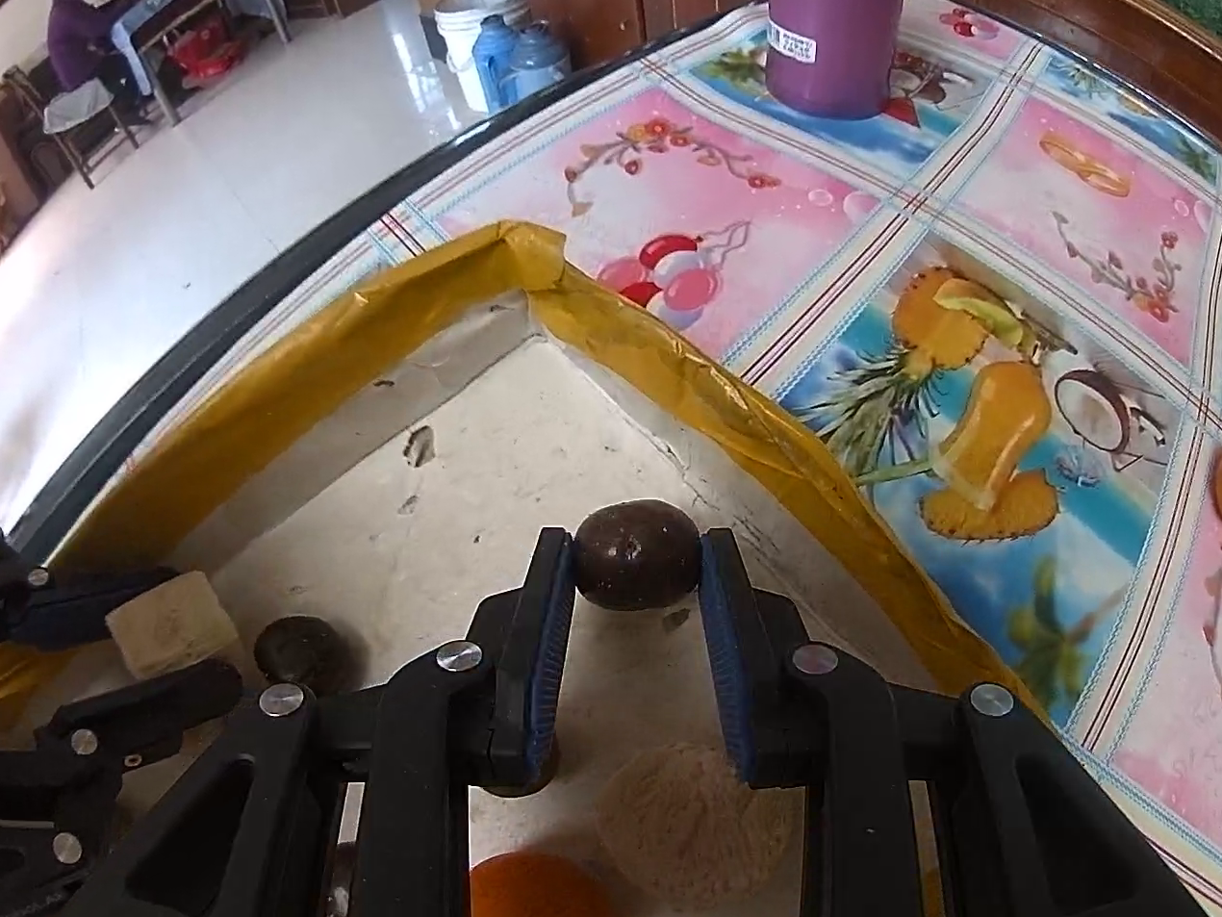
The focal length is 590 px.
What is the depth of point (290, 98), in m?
2.084
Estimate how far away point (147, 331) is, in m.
1.368
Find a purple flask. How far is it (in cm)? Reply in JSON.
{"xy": [844, 38], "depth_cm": 21.0}
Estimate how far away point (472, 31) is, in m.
1.364
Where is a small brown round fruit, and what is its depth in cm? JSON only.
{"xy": [635, 550], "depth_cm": 11.2}
